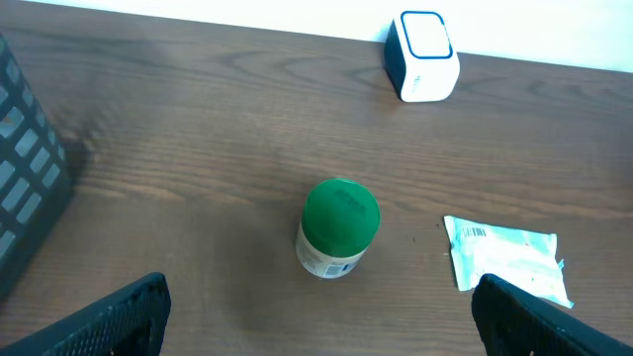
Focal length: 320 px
Does the white box-shaped barcode scanner lie on the left-hand or right-hand side of the gripper? Use a full sentence.
Aligning the TCP with the white box-shaped barcode scanner requires a shift to the right.
What is the depth value of the white box-shaped barcode scanner? No need to be exact. Use a full sentence.
In camera coordinates, the white box-shaped barcode scanner has a depth of 18 in.
How deep is the pale blue-and-white sachet packet relative to the fingertips, in the gripper's pointing direction? No need to be exact. Use a full sentence.
Depth-wise, along the approach, the pale blue-and-white sachet packet lies in front of the fingers by 8 in.
In which direction and by how much should the end effector translate sideways to align with the pale blue-and-white sachet packet? No need to be exact. Use a full sentence.
The side offset from the fingertips to the pale blue-and-white sachet packet works out to 8 in right.
